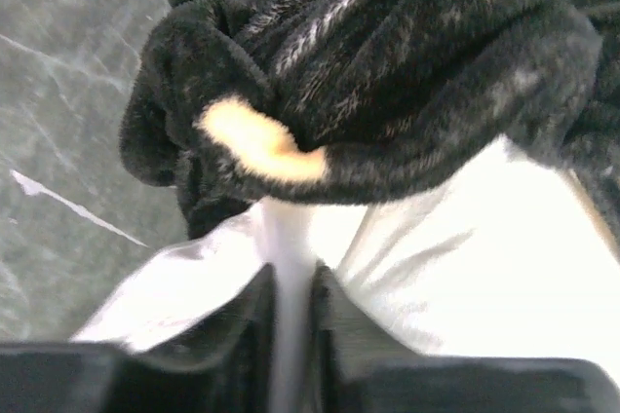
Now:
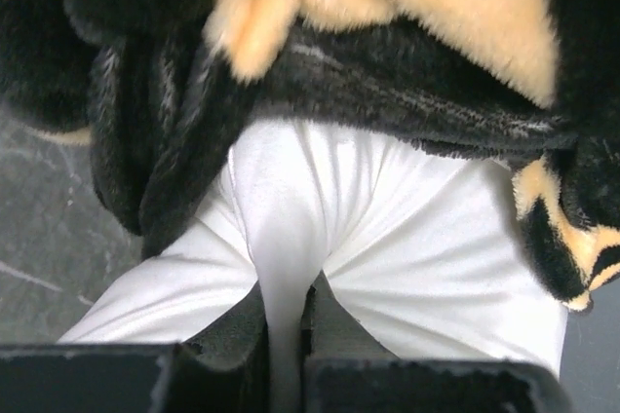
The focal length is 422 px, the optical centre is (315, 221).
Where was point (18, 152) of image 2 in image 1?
[109, 81]
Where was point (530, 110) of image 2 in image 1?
moved
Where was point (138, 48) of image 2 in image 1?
moved
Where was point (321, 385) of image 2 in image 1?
on the gripper
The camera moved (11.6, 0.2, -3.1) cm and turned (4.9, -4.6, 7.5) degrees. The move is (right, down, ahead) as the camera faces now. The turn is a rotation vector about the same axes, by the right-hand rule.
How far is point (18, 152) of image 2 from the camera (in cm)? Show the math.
Same point in image 1: (109, 81)
Lens distortion: small
Corrected for the turn = (109, 81) rotated by (-4.9, 4.6, -7.5) degrees = (140, 148)
Disparity in x = 140 − 18 = 122 px
Pixels from centre = 140 − 315 = -175 px
Depth = (focal length × move right − pixels from centre × move ahead) / disparity = (422 × 11.6 − (-175) × (-3.1)) / 122 = (4895.2 − 542.5) / 122 = 4352.7 / 122 = 35.7 cm
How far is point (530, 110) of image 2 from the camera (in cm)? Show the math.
Same point in image 1: it moved, so can't triangulate
Depth by eye ≈ 9.2 cm
